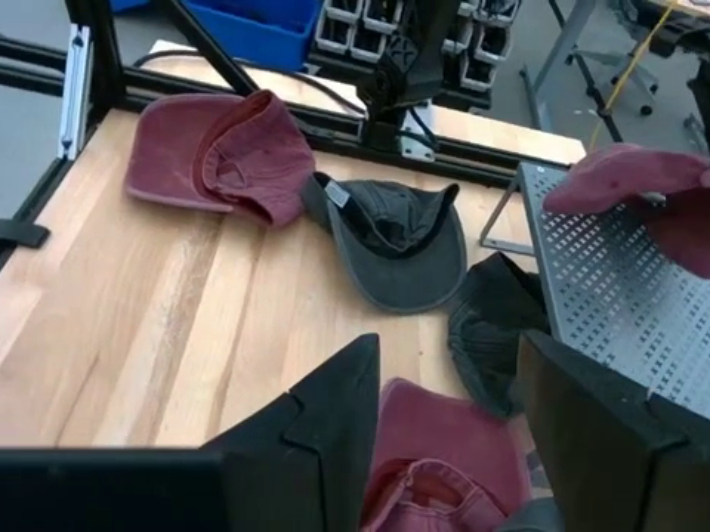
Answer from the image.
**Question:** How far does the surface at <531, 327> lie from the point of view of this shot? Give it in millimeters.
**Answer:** 537 mm.

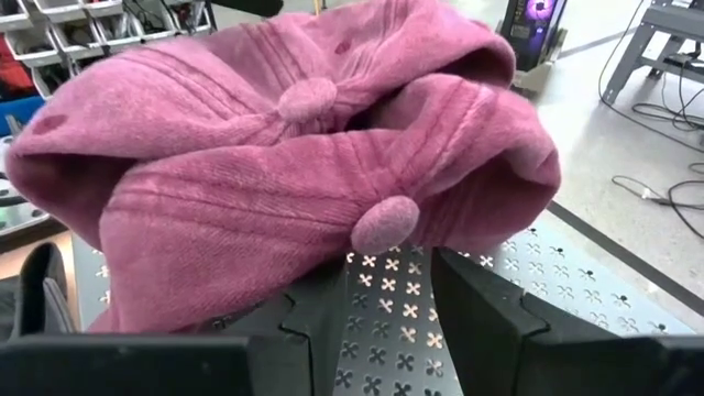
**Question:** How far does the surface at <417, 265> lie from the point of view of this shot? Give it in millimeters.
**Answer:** 167 mm.

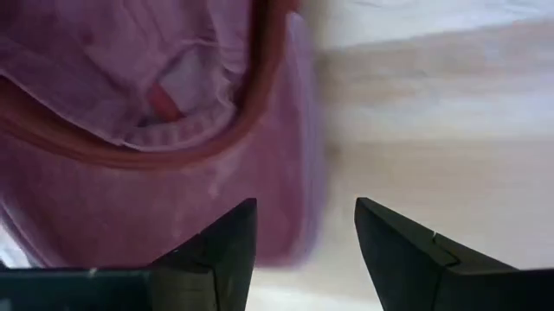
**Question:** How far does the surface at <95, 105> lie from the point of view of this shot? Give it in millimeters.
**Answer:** 186 mm.

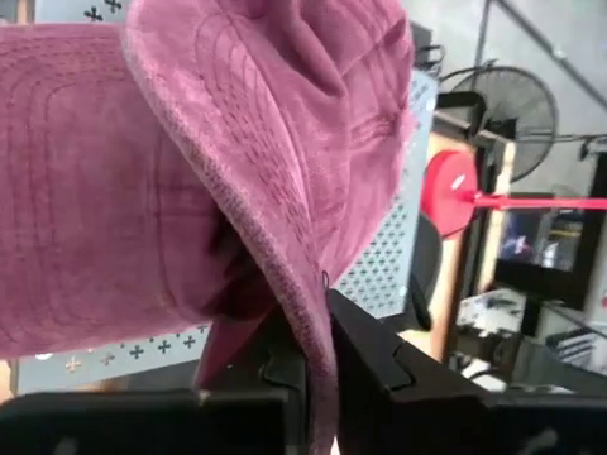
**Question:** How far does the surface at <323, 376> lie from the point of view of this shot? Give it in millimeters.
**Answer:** 77 mm.

